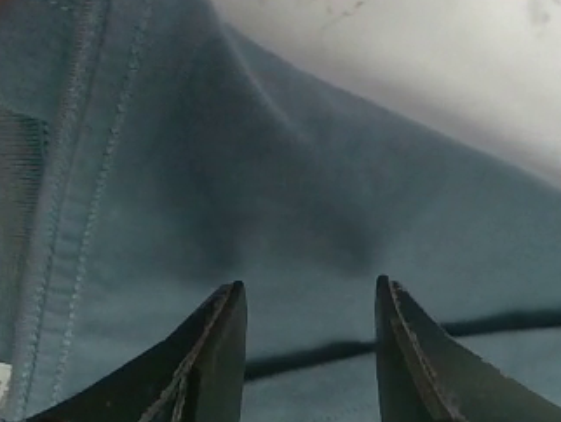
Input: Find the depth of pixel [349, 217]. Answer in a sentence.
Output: Pixel [349, 217] is at a depth of 15.4 centimetres.
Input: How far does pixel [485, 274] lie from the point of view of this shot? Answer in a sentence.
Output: Pixel [485, 274] lies at roughly 17.3 centimetres from the camera.
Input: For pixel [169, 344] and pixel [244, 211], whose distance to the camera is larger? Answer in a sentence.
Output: When pixel [169, 344] and pixel [244, 211] are compared by camera distance, the farther is pixel [244, 211].
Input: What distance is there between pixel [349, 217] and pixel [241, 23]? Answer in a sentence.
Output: The vector from pixel [349, 217] to pixel [241, 23] has a length of 4.9 centimetres.
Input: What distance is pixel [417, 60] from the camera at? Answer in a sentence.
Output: Pixel [417, 60] has a depth from the camera of 16.1 centimetres.
